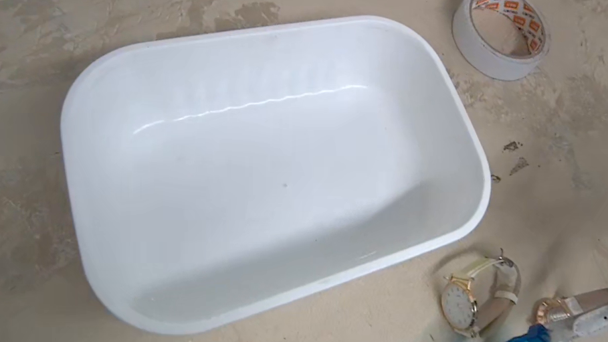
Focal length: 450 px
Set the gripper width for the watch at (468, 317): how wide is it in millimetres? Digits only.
44
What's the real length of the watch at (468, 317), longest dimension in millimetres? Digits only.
66
